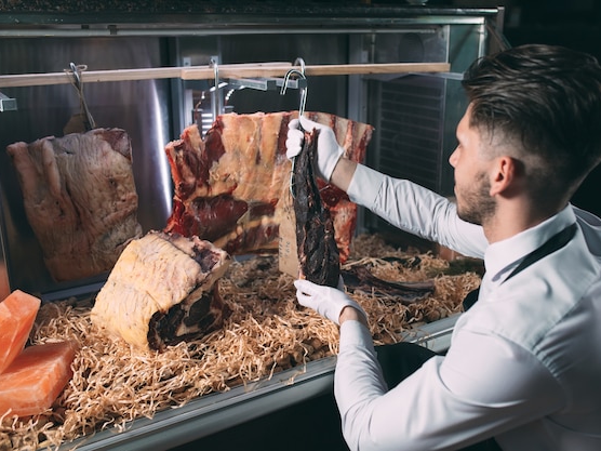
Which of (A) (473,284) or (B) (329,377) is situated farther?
(A) (473,284)

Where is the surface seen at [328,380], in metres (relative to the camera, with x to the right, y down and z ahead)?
(0.09, 0.50, 2.21)

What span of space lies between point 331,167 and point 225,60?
0.85 meters

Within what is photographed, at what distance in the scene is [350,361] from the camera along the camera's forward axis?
183 centimetres

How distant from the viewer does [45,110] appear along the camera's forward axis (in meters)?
2.67

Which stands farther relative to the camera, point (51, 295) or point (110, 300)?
point (51, 295)

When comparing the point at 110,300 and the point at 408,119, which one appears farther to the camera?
the point at 408,119

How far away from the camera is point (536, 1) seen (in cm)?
588

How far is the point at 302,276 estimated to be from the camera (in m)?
2.32

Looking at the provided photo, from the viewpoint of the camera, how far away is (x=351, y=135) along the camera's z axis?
8.89 ft

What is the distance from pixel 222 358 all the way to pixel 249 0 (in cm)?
128

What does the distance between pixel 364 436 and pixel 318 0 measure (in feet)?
6.09

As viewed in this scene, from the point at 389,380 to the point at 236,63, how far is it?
1541mm

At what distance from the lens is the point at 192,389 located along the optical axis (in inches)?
81.4

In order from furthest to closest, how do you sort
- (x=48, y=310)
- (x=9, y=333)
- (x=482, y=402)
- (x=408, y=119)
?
(x=408, y=119) → (x=48, y=310) → (x=9, y=333) → (x=482, y=402)

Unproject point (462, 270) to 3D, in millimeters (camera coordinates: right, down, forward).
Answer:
(742, 209, 3132)

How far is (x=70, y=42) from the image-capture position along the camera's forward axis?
2638mm

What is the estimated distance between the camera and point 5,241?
2655 millimetres

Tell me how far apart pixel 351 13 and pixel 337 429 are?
150 cm

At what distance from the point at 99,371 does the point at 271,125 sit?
1.04 metres

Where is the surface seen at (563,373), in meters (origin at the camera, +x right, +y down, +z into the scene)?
(0.58, 0.32, 1.49)

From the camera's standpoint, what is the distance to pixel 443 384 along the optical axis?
154 cm

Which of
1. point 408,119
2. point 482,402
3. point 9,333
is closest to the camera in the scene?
point 482,402
